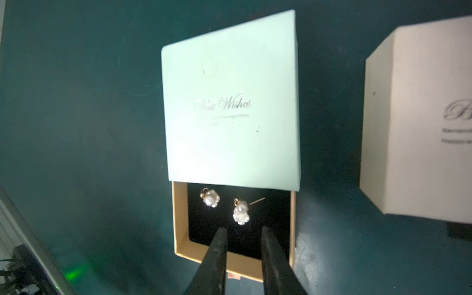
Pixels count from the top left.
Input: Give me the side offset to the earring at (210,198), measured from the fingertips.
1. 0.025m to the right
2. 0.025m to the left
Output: 2
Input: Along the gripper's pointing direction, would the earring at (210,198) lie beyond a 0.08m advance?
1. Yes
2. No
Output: 2
